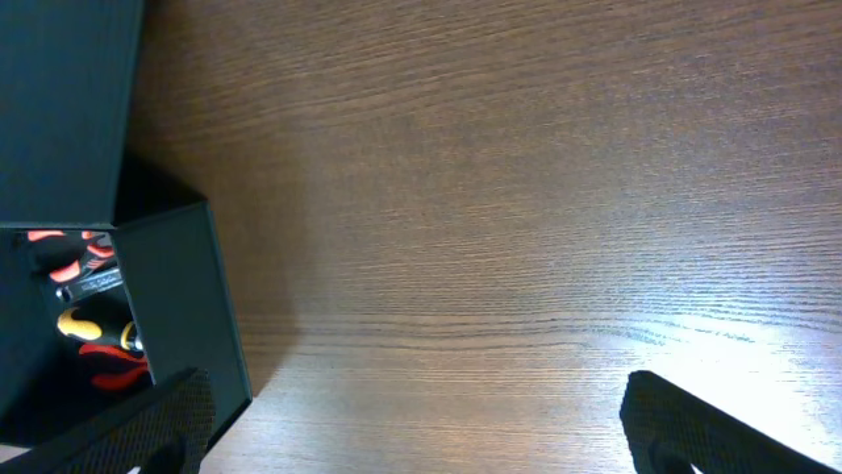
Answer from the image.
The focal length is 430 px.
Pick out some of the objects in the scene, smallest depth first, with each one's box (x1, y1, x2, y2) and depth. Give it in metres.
black box: [0, 0, 251, 448]; 0.257 m
red-handled tool: [49, 230, 114, 283]; 0.333 m
yellow-handled tool: [57, 307, 143, 352]; 0.345 m
silver metal tool: [55, 267, 124, 303]; 0.351 m
red-handled tool: [79, 344, 149, 392]; 0.383 m

